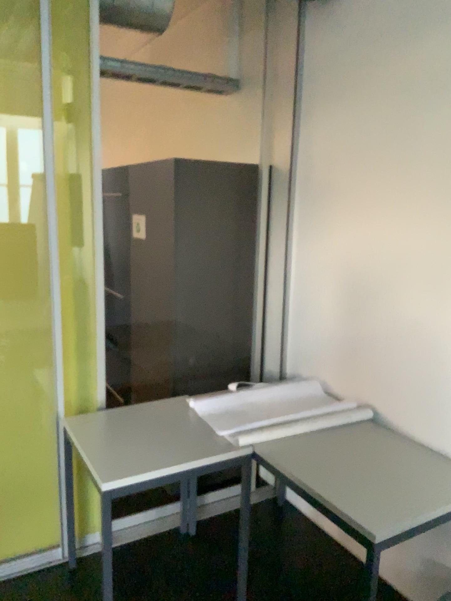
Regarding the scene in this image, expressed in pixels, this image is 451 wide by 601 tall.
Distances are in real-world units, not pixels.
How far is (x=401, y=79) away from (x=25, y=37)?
150 centimetres

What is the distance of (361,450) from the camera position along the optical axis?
1953mm

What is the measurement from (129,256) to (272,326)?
1027mm

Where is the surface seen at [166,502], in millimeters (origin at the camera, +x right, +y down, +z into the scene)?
(-328, 1185, 2865)

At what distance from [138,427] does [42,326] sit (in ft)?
1.97

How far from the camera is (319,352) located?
258cm

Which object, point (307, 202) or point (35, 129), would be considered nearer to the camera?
point (35, 129)

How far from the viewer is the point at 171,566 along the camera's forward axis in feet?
7.56

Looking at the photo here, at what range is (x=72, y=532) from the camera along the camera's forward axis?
2398 millimetres

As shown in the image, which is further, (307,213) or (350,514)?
(307,213)

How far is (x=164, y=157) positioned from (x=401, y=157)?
245 cm

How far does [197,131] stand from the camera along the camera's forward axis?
3.61 meters

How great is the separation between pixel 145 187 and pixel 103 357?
100 centimetres

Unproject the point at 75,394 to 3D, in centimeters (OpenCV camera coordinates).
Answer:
(-69, 46, 231)

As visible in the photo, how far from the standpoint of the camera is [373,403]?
7.45 ft

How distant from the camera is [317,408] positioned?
7.53 ft

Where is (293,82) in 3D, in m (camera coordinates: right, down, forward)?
(0.36, -1.12, 2.66)

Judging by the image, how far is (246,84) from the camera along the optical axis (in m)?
2.99

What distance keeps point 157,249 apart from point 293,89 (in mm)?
1124

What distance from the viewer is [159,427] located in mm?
2105

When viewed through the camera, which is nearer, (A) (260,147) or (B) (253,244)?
(A) (260,147)

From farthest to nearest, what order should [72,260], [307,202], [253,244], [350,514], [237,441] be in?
[253,244], [307,202], [72,260], [237,441], [350,514]

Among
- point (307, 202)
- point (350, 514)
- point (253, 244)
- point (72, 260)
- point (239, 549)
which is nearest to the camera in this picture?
point (350, 514)
